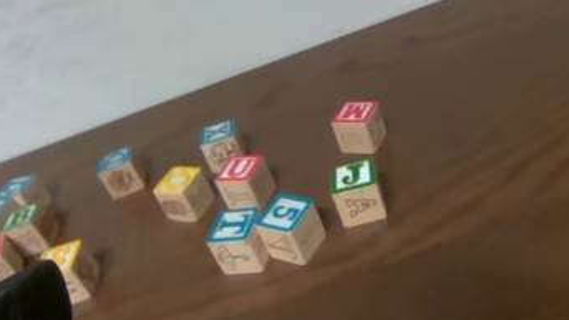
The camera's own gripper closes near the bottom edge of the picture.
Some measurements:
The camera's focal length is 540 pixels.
With respect to the gripper, is the red-edged block seen at (359, 126) located on the left or on the right? Reply in plain English.
Answer:
Aligning the TCP with the red-edged block seen at (359, 126) requires a shift to the right.
The red-edged block seen at (359, 126) is how far from the camera in cm? Reply in plain English.
Answer:
The range from the camera to the red-edged block seen at (359, 126) is 41.1cm.
